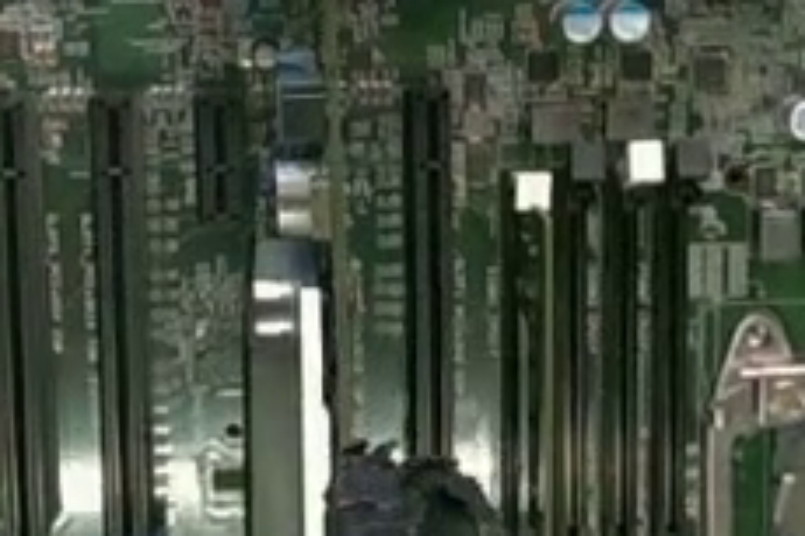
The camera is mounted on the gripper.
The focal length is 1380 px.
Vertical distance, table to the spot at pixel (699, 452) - 0 mm
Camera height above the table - 281 mm
